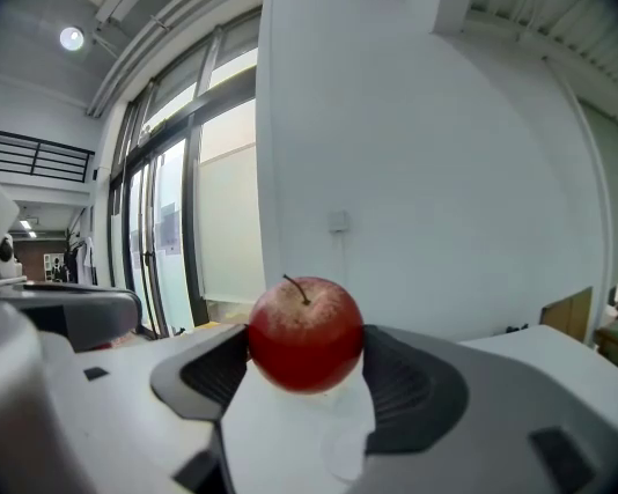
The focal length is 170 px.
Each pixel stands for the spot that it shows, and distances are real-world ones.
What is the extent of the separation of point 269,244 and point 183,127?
1.71 m

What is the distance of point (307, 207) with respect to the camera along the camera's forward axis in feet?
2.45

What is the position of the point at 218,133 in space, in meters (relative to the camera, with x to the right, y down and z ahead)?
(-0.820, -1.015, 1.288)

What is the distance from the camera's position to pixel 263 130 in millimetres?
780

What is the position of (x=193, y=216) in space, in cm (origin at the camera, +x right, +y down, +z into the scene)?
(-100.4, -25.3, 134.6)

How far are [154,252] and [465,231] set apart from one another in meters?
2.51

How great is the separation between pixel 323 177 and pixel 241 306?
3.831 ft

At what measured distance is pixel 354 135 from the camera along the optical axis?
66.6 centimetres

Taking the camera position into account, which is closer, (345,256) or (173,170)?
(345,256)

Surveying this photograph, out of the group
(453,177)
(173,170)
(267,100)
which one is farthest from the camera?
(173,170)

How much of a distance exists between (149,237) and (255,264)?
1424 mm

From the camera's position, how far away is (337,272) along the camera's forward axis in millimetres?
726

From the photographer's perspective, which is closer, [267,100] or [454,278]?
[454,278]

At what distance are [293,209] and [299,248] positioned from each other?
0.17 m

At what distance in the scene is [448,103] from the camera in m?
0.53

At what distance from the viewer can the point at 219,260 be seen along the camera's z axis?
1.31 meters

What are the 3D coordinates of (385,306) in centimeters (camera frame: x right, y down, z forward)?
(31.5, 24.4, 67.3)

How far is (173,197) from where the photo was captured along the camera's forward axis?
1.41 metres

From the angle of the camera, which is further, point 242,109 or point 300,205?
point 242,109

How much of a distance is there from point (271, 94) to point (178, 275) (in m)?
1.67

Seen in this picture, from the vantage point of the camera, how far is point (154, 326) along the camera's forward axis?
1582 millimetres

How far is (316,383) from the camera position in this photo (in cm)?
8.1

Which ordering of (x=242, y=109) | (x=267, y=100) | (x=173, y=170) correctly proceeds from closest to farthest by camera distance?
(x=267, y=100)
(x=242, y=109)
(x=173, y=170)
